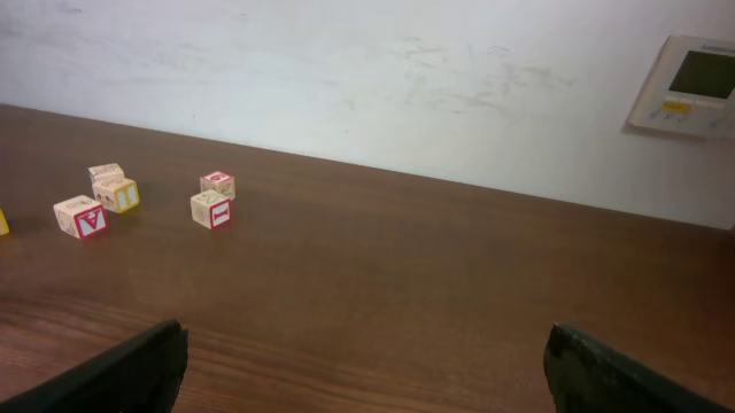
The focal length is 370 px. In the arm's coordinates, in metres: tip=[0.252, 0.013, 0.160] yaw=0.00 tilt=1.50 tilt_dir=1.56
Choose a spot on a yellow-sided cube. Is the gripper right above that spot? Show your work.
Yellow-sided cube: at (116, 191)
Where the gripper would land: below the picture
Error right in the picture ~ -0.258 m
Error up in the picture ~ 0.297 m
Picture right, in the arm's axes = (cos(yaw), sin(yaw)) = (cos(0.00), sin(0.00)) = (1.000, 0.000)
Picture up, in the arm's axes = (-sin(yaw), cos(yaw)) = (0.000, 1.000)
Move = error right * picture right + error up * picture up = -0.258 * (1.000, 0.000) + 0.297 * (0.000, 1.000) = (-0.258, 0.297) m
New position = tip + move = (0.252, 0.013) + (-0.258, 0.297) = (-0.006, 0.310) m
Distance to move = sqrt((-0.258)**2 + 0.297**2) = 0.393 m
Lined up (within 0.02 m)? 0.393 >= 0.02, so no
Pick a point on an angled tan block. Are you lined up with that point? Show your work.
Angled tan block: at (210, 202)
Where the gripper would land: below the picture
Error right in the picture ~ -0.154 m
Error up in the picture ~ 0.295 m
Picture right, in the arm's axes = (cos(yaw), sin(yaw)) = (cos(0.00), sin(0.00)) = (1.000, 0.000)
Picture up, in the arm's axes = (-sin(yaw), cos(yaw)) = (0.000, 1.000)
Move = error right * picture right + error up * picture up = -0.154 * (1.000, 0.000) + 0.295 * (0.000, 1.000) = (-0.154, 0.295) m
New position = tip + move = (0.252, 0.013) + (-0.154, 0.295) = (0.098, 0.308) m
Distance to move = sqrt((-0.154)**2 + 0.295**2) = 0.333 m
Lined up (within 0.02 m)? 0.333 >= 0.02, so no
